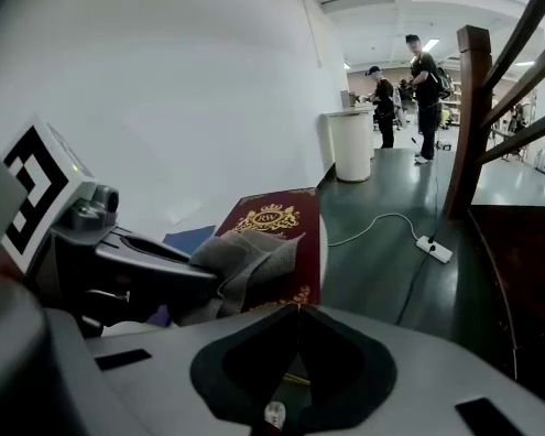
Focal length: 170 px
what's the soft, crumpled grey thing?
A grey cloth
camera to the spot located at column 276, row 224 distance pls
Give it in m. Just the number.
0.228
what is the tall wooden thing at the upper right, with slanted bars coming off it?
It's a brown wooden post with railings attached.
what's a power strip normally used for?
It lets you plug several electrical devices into one wall outlet.
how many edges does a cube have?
A cube has 12 edges.
